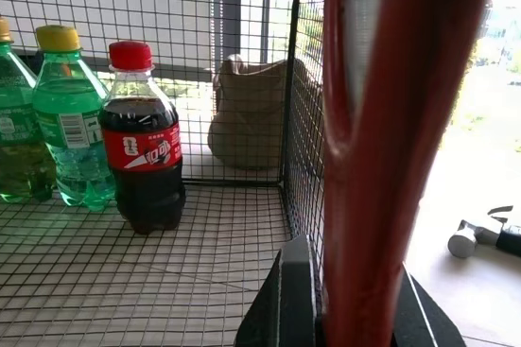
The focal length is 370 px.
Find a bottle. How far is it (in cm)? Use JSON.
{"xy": [139, 117], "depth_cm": 27.7}
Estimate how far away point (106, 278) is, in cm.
28.1
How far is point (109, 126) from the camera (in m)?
0.277
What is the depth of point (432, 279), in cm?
31.7
